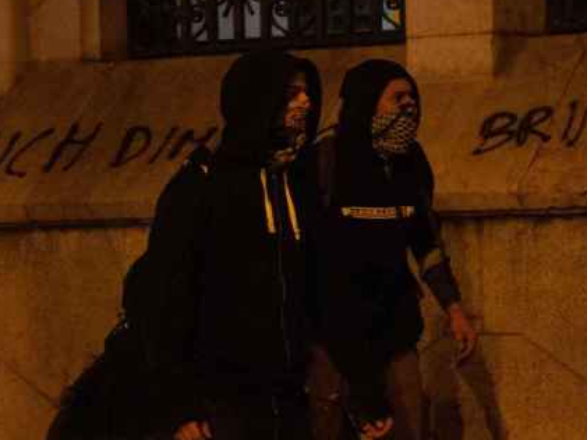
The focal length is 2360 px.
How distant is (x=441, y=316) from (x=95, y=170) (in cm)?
187

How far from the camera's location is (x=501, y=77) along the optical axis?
9482 mm

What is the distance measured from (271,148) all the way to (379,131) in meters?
1.16

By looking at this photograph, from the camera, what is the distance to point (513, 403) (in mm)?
8852

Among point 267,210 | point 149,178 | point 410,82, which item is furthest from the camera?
point 149,178

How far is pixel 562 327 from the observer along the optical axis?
8738 mm

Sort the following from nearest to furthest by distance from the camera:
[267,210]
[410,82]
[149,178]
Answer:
[267,210]
[410,82]
[149,178]

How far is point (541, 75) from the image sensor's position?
369 inches

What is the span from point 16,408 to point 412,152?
3083 millimetres

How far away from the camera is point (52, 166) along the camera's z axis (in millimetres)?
10317

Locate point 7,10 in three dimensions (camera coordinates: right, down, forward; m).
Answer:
(-1.32, -0.97, 10.97)

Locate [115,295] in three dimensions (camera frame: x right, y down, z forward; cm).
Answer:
(-75, 32, 996)

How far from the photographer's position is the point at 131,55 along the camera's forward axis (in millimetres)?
10978

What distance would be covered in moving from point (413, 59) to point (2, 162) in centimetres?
199

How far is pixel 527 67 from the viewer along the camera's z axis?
9.47m

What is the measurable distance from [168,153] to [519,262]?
185 centimetres

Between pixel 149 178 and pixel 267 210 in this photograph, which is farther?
pixel 149 178

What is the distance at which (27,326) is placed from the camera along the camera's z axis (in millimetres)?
10241

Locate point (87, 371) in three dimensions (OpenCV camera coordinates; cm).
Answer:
(-88, 65, 1009)

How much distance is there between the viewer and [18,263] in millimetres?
10272

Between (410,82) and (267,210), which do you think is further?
(410,82)

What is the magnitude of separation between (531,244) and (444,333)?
518 mm
